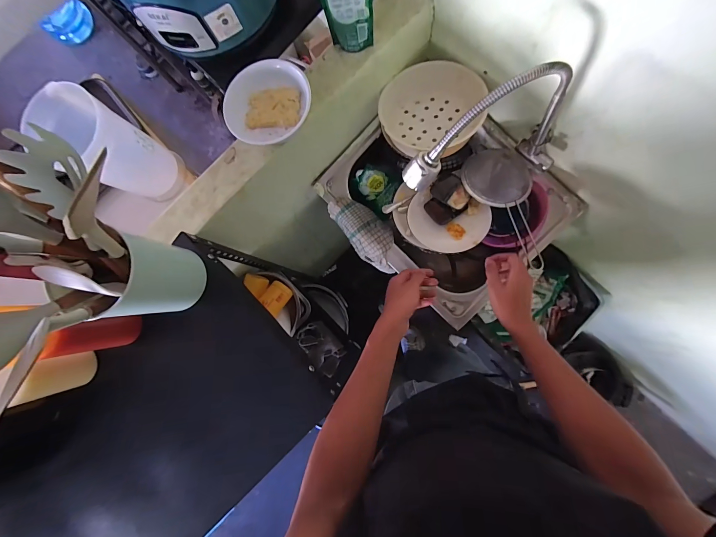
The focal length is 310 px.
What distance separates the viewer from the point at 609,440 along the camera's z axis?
0.385 meters

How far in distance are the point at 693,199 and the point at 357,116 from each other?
613 mm

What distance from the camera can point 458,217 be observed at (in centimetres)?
70.0

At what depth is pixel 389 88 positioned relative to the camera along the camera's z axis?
0.723 meters

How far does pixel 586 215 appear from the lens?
2.406 feet

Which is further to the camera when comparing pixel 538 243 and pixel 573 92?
pixel 538 243

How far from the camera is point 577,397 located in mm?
432

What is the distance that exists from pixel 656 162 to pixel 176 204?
32.96 inches

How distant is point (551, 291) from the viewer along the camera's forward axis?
95.8 centimetres

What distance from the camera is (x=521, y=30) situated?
49.4cm

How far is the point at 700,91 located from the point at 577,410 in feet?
1.420

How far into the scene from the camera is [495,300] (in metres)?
0.551

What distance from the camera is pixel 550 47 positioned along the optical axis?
19.00 inches

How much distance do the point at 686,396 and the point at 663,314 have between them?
0.522m

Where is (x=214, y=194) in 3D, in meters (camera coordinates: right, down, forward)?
(-0.274, -0.141, 0.591)

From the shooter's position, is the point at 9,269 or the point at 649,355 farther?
the point at 649,355

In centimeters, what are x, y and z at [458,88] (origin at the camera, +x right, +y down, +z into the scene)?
(22.6, -40.5, 69.8)

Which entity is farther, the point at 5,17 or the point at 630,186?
the point at 630,186

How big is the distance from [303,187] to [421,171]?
1.218 feet

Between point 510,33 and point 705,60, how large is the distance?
10.31 inches

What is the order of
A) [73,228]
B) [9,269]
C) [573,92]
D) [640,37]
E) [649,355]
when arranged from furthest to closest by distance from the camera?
[649,355] → [573,92] → [640,37] → [9,269] → [73,228]

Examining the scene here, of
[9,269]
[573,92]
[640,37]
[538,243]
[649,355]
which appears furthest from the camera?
[649,355]

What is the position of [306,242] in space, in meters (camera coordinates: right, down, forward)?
(-0.176, -0.088, 1.058)
